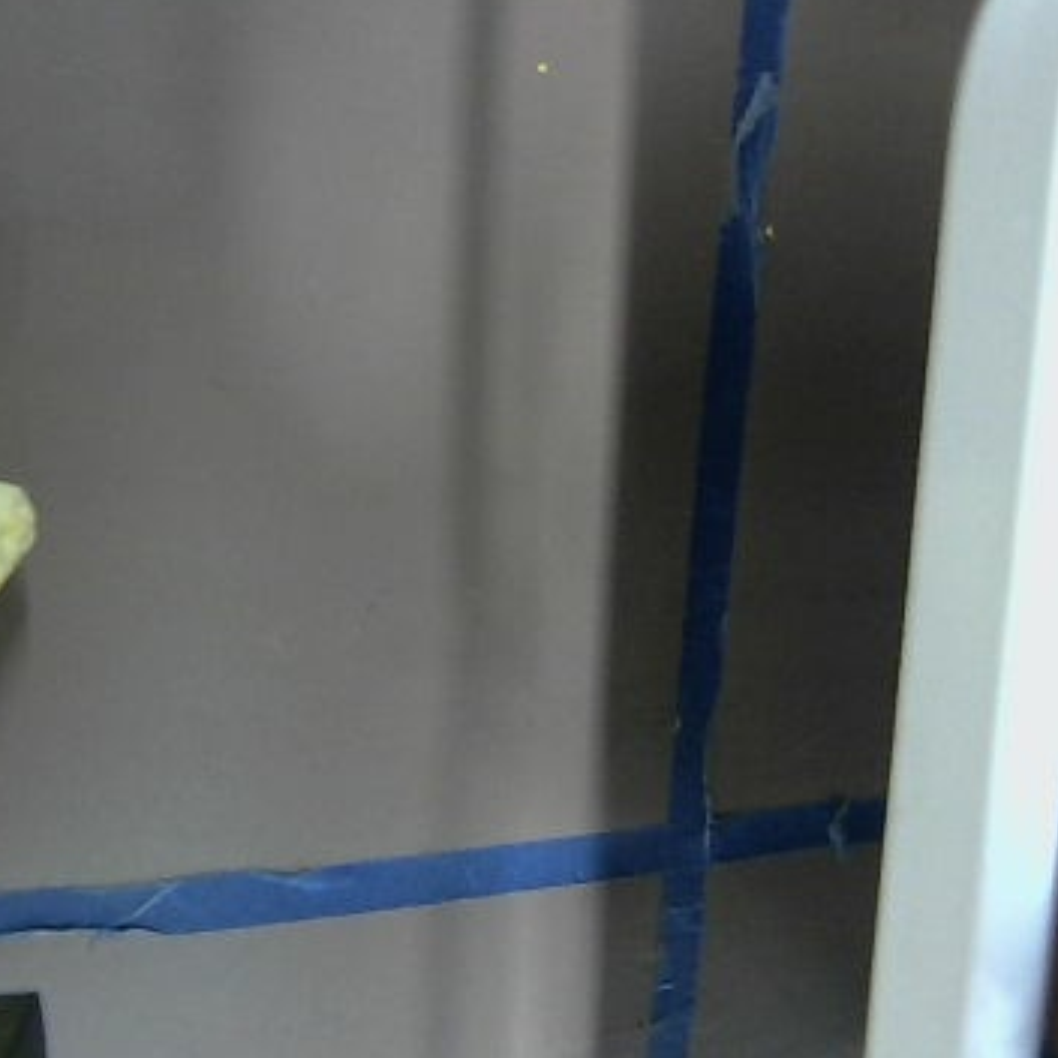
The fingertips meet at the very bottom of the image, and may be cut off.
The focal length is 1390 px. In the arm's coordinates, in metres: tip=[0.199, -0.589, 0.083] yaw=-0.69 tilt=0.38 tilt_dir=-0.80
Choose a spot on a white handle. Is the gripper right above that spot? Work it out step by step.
White handle: pixel (1008, 539)
Spot straight below the gripper: (240, 776)
Gap right in the image ≈ 0.037 m
Gap up in the image ≈ 0.059 m
Image right, in the arm's axes = (cos(yaw), sin(yaw)) = (cos(-0.69), sin(-0.69)) = (0.771, -0.637)
Image up, in the arm's axes = (-sin(yaw), cos(yaw)) = (0.637, 0.771)
Move = gap right × image right + gap up × image up = 0.037 × (0.771, -0.637) + 0.059 × (0.637, 0.771) = (0.066, 0.022) m
Target = tip + move = (0.199, -0.589) + (0.066, 0.022) = (0.265, -0.567) m
Distance to move = √(0.066² + 0.022²) = 0.070 m
Lined up (within 0.02 m)? 0.070 ≥ 0.02, so no
